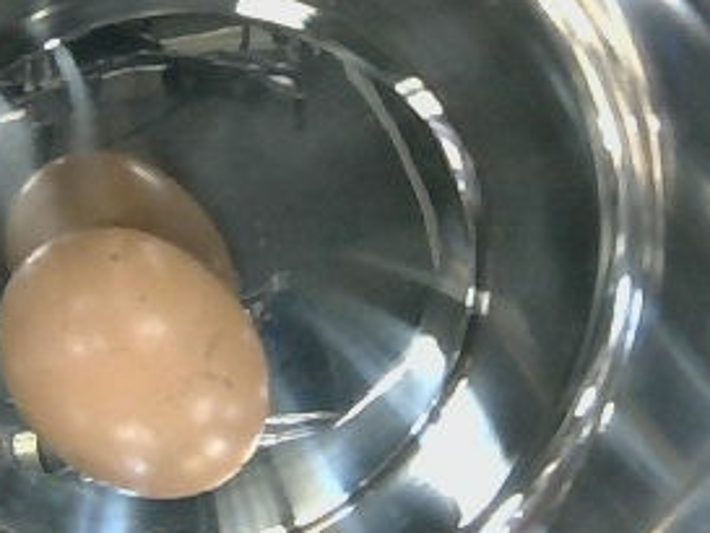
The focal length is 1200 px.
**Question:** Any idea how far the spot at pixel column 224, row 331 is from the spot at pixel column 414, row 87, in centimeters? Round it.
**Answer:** Close to 7 centimeters.

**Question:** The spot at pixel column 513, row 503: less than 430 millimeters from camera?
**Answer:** yes

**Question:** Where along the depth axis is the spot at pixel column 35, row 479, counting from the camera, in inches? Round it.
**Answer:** The spot at pixel column 35, row 479 sits about 11 inches away.

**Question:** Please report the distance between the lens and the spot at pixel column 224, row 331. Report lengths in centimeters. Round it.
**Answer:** 23 centimeters from the camera.

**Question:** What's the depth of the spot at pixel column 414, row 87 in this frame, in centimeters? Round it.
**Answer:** Approximately 25 centimeters.

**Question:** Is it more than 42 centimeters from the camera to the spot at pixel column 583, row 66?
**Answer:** no

